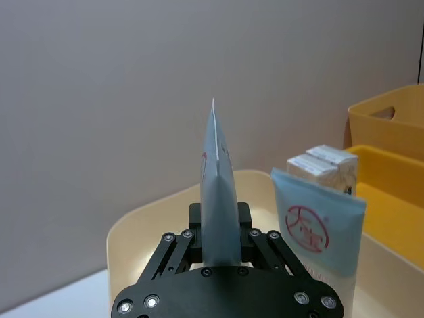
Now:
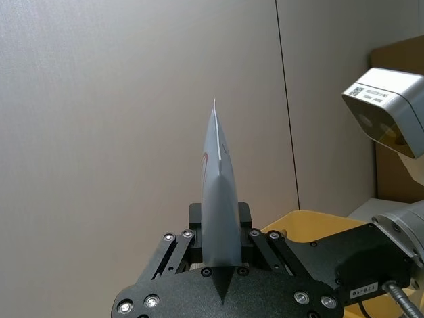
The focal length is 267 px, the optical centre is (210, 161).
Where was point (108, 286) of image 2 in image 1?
[188, 130]
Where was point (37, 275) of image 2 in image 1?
[119, 103]
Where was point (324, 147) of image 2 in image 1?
out of view
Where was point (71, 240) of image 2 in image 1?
[149, 71]
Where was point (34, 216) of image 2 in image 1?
[111, 37]
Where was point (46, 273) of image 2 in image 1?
[128, 102]
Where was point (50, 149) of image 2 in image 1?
out of view
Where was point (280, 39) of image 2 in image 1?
out of view
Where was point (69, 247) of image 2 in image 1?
[148, 79]
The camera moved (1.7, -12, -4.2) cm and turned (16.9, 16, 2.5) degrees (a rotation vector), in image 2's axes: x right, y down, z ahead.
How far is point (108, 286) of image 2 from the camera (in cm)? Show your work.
Match in image 1: (188, 130)
Lens distortion: small
Corrected for the turn = (188, 130) rotated by (-16.9, -16, -2.5) degrees = (108, 213)
Disparity in y = 213 - 286 = -73 px
Pixels from centre = 213 - 161 = 52 px
Depth = (focal length × move down - pixels from centre × move ahead) / disparity = (267 × (-12) - 52 × (-4.2)) / (-73) = (-3204 - (-218.4)) / (-73) = -2985.6 / (-73) = 40.9 cm
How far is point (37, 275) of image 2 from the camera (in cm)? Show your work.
Match in image 1: (119, 103)
Lens distortion: small
Corrected for the turn = (119, 103) rotated by (-16.9, -16, -2.5) degrees = (26, 187)
Disparity in y = 187 - 275 = -88 px
Pixels from centre = 187 - 161 = 26 px
Depth = (focal length × move down - pixels from centre × move ahead) / disparity = (267 × (-12) - 26 × (-4.2)) / (-88) = (-3204 - (-109.2)) / (-88) = -3094.8 / (-88) = 35.2 cm
